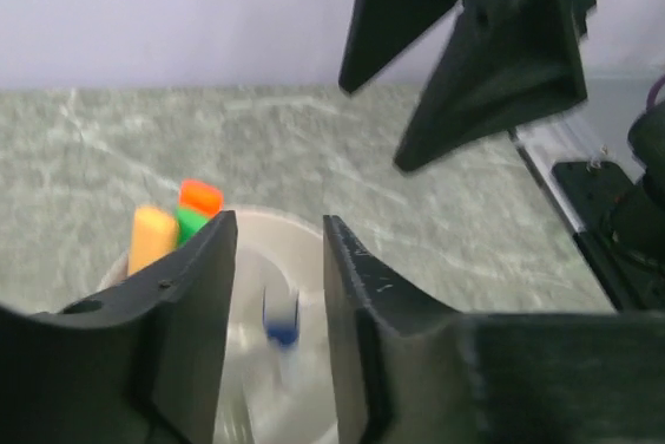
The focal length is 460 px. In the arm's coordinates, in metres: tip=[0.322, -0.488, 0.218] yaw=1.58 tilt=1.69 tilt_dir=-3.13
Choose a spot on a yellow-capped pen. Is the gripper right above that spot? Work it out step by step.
Yellow-capped pen: pixel (153, 226)
Spot straight below the gripper: (284, 430)
Error right in the picture ≈ -0.066 m
Error up in the picture ≈ 0.049 m
Picture right, in the arm's axes = (cos(yaw), sin(yaw)) = (cos(1.58), sin(1.58)) = (-0.009, 1.000)
Picture up, in the arm's axes = (-sin(yaw), cos(yaw)) = (-1.000, -0.009)
Move = error right * picture right + error up * picture up = -0.066 * (-0.009, 1.000) + 0.049 * (-1.000, -0.009) = (-0.048, -0.066) m
Target = tip + move = (0.322, -0.488) + (-0.048, -0.066) = (0.274, -0.554) m
Length of the move = sqrt((-0.048)^2 + (-0.066)^2) = 0.082 m
Lined up (within 0.02 m)? 0.082 >= 0.02, so no
